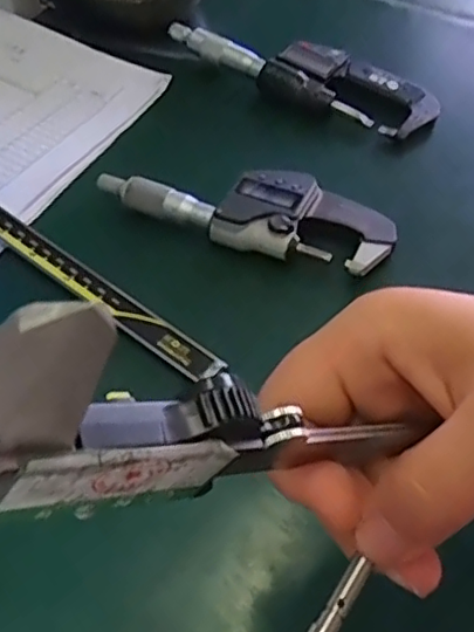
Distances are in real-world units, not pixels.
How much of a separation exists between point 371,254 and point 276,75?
15.4cm

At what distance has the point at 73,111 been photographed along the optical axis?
0.44m

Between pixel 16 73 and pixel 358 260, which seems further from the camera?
pixel 16 73

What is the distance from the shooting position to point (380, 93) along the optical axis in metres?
0.44

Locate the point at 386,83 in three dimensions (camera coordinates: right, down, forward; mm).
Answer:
(98, -152, 442)

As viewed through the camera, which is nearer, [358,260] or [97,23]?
[358,260]

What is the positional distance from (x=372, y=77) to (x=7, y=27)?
0.26 metres

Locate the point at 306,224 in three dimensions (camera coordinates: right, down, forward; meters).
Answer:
(0.037, -0.050, 0.372)

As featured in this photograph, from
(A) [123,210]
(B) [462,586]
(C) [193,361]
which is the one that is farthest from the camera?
(A) [123,210]

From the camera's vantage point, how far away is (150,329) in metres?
0.34

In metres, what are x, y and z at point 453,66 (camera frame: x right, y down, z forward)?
(0.159, -0.184, 0.493)

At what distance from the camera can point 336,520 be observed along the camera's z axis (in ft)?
0.58

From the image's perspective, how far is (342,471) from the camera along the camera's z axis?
18.4 cm

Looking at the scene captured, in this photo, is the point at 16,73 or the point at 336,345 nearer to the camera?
the point at 336,345

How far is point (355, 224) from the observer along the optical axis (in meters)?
0.38

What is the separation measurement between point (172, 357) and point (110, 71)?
229 millimetres

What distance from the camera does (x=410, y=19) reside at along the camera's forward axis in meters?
0.52

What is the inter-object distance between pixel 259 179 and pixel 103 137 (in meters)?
0.11

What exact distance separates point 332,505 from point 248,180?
0.24 metres

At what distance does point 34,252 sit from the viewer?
0.36m

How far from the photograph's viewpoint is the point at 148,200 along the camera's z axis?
377mm

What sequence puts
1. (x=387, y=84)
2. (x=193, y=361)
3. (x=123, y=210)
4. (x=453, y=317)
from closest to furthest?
1. (x=453, y=317)
2. (x=193, y=361)
3. (x=123, y=210)
4. (x=387, y=84)

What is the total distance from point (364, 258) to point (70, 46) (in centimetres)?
26.4
